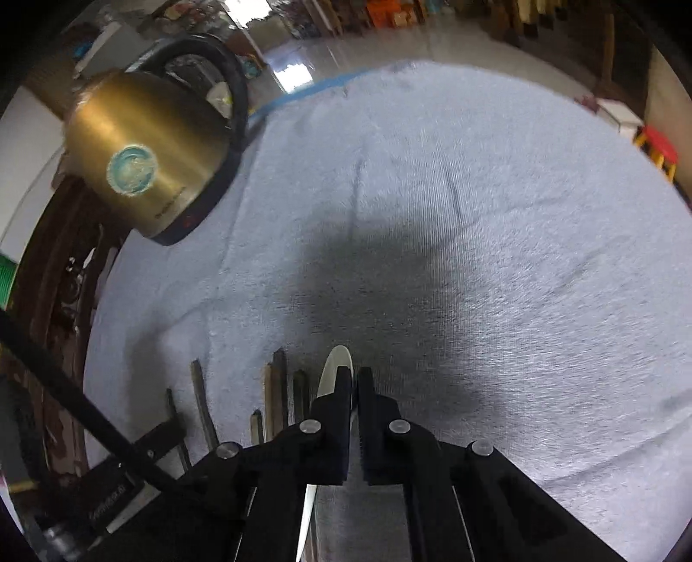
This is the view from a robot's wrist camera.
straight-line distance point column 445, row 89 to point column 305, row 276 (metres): 0.267
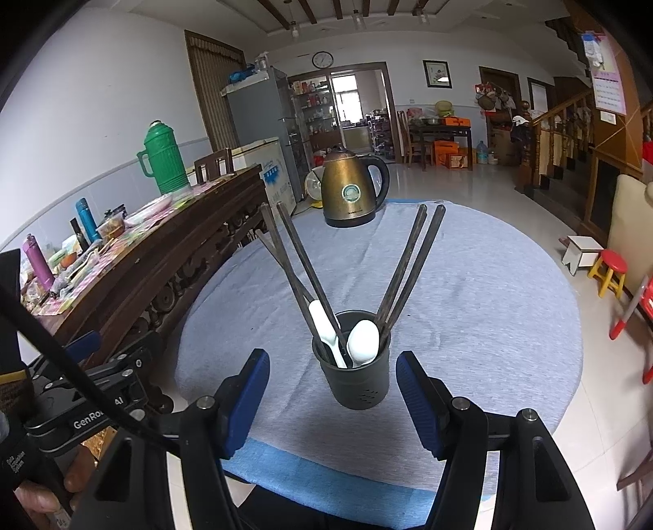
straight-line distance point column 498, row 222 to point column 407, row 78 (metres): 4.411
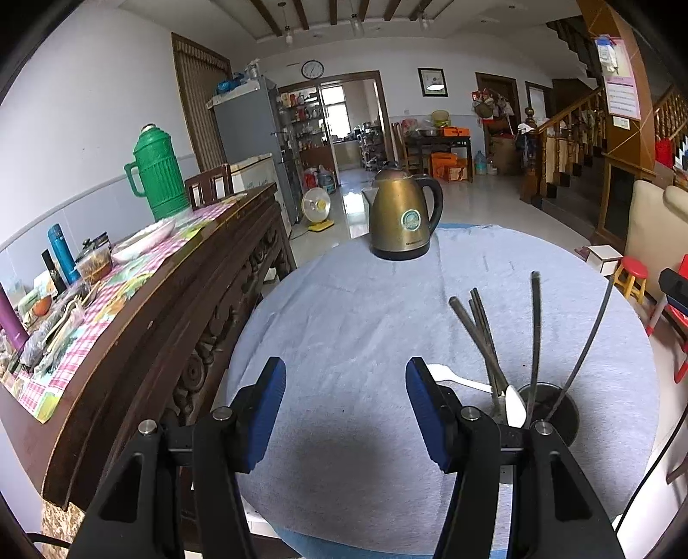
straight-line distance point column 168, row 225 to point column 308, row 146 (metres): 4.204
